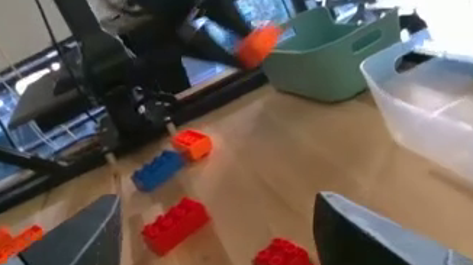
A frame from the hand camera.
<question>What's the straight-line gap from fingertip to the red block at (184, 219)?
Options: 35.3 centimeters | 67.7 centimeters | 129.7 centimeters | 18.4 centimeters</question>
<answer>35.3 centimeters</answer>
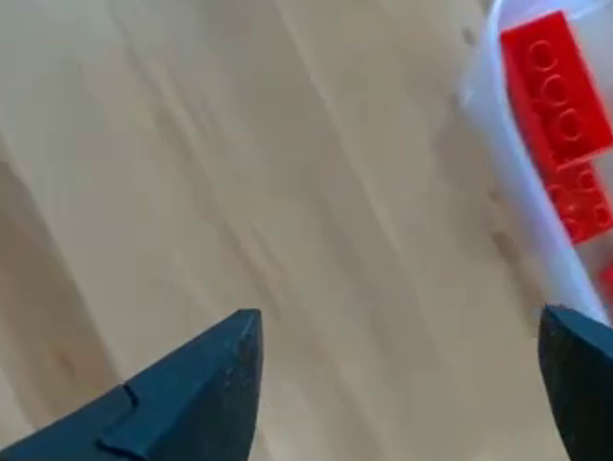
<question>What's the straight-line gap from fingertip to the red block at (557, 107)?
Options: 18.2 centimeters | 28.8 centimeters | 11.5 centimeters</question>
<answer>18.2 centimeters</answer>
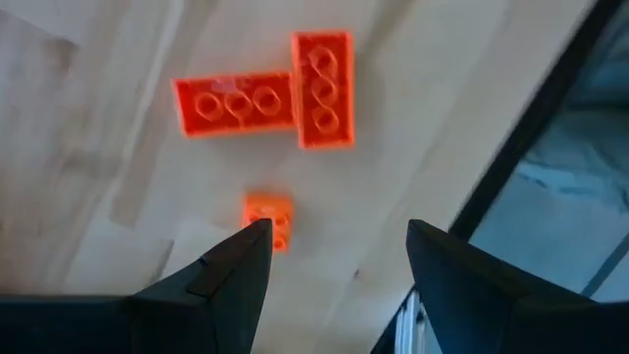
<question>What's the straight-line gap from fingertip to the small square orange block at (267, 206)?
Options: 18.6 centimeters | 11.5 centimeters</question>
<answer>11.5 centimeters</answer>
